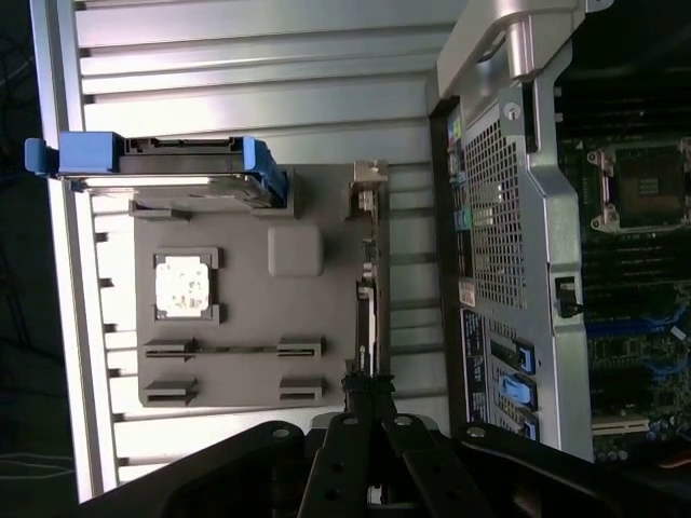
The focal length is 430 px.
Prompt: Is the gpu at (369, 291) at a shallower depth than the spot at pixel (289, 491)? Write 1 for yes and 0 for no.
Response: 0

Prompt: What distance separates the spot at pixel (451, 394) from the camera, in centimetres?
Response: Approximately 36.2 centimetres.

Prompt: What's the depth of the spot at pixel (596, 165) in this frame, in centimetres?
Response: Approximately 35.1 centimetres.

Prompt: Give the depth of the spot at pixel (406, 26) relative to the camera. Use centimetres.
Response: Approximately 36.5 centimetres.

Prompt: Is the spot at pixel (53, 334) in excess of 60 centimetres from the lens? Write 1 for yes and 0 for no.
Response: 1

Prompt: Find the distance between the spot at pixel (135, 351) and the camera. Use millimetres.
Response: Approximately 372 millimetres.

